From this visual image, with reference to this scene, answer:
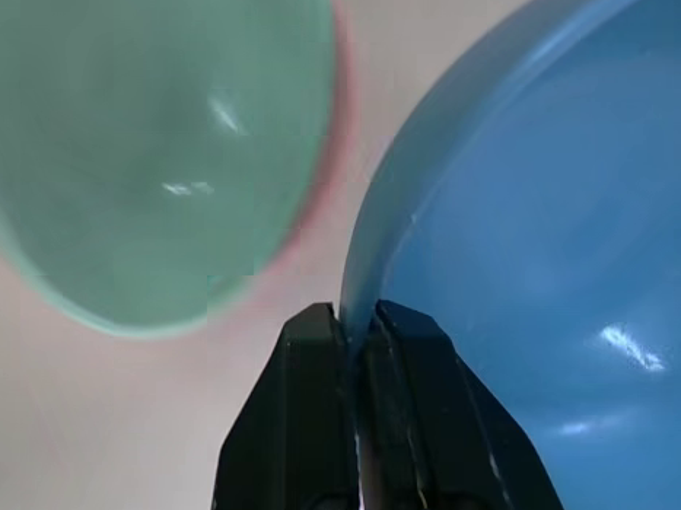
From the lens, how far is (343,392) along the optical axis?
0.070 meters

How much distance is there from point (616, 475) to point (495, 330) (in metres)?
0.050

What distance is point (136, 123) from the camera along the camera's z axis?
0.200 meters

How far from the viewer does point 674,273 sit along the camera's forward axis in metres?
0.144

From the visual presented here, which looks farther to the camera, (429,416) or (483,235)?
(483,235)

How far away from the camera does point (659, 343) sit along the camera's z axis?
151mm

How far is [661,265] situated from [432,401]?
100 millimetres

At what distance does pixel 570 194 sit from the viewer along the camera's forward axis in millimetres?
128

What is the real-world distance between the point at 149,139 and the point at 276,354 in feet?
0.498

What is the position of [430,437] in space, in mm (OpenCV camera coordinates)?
(10, 21, 66)

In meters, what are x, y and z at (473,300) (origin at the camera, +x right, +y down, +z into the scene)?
(0.030, 0.010, 0.133)

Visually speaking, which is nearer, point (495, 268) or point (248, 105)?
point (495, 268)

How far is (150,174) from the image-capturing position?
20.5cm

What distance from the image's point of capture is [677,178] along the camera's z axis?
132 mm

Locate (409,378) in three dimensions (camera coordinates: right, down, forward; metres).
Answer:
(0.008, 0.015, 0.073)

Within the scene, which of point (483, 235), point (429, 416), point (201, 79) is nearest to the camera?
point (429, 416)

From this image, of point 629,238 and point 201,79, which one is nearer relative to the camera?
point 629,238

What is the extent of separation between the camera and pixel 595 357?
15.0 centimetres

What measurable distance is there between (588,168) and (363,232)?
0.062 meters

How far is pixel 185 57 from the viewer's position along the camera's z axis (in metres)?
0.207

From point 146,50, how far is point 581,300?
0.161 meters

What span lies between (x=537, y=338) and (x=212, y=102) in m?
0.143

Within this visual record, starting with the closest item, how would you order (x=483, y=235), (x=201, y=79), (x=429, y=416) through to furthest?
(x=429, y=416)
(x=483, y=235)
(x=201, y=79)
